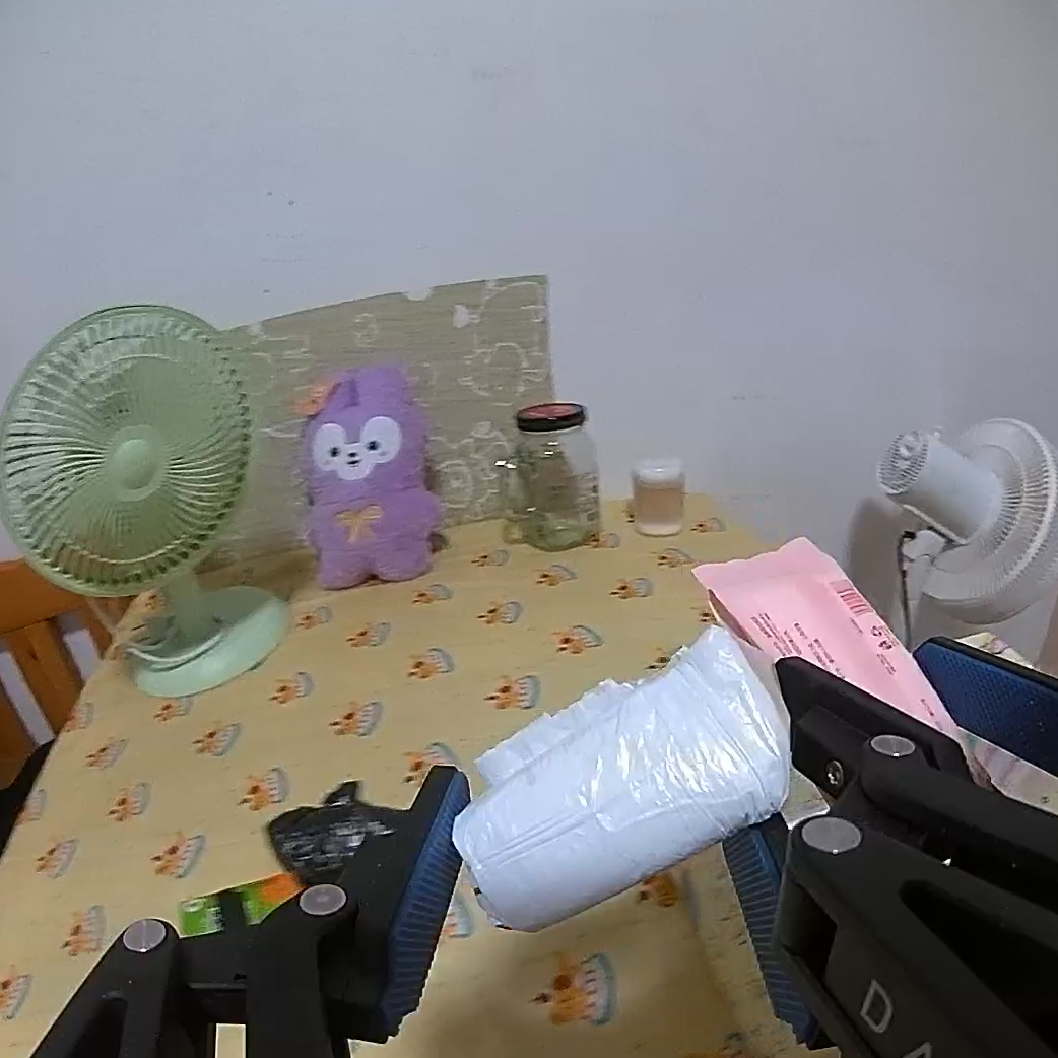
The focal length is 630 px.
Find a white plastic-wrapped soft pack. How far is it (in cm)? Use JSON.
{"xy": [626, 784], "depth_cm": 9.8}
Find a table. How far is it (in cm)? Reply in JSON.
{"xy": [383, 682], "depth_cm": 45.7}
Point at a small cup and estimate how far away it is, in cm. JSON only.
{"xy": [659, 498], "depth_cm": 63.7}
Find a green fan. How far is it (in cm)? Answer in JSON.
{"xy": [129, 479], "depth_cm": 32.9}
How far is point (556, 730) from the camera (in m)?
0.11
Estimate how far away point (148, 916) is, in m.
0.27
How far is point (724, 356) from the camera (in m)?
0.70
